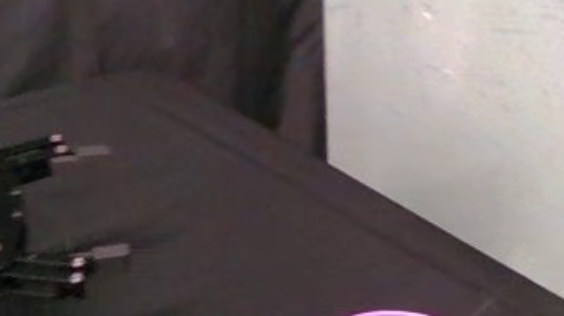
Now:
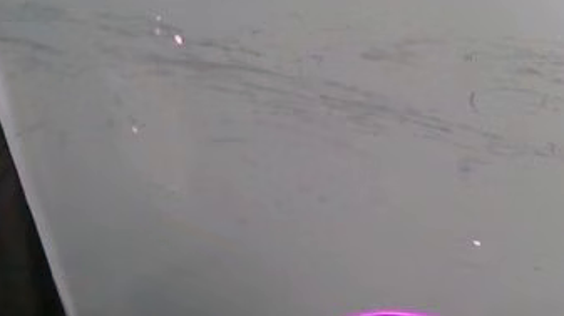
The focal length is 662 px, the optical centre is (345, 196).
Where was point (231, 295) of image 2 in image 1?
[477, 175]
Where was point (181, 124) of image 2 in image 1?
[472, 13]
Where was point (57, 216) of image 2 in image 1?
[337, 89]
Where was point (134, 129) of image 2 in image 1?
[427, 15]
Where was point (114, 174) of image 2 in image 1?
[398, 55]
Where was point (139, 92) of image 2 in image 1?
out of view
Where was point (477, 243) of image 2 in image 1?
out of view
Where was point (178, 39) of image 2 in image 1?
out of view
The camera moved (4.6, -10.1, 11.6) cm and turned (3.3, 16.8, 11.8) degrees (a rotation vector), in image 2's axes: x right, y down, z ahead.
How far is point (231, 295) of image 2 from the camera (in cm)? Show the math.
In image 1: (477, 175)
Lens distortion: small
Without the rotation = (477, 175) rotated by (-3.3, -16.8, -11.8) degrees = (279, 207)
Shift in y = 207 - 295 = -88 px
Pixels from centre = 207 - 196 = 11 px
Depth = (focal length * move down - pixels from centre * move ahead) / shift = (662 * (-10.1) - 11 * 11.6) / (-88) = (-6686.2 - 127.6) / (-88) = -6813.8 / (-88) = 77.4 cm
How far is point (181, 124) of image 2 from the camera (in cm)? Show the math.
In image 1: (472, 13)
Lens distortion: small
Without the rotation = (472, 13) rotated by (-3.3, -16.8, -11.8) degrees = (242, 52)
Shift in y = 52 - 124 = -72 px
Pixels from centre = 52 - 196 = -144 px
Depth = (focal length * move down - pixels from centre * move ahead) / shift = (662 * (-10.1) - (-144) * 11.6) / (-72) = (-6686.2 - (-1670.4)) / (-72) = -5015.8 / (-72) = 69.7 cm
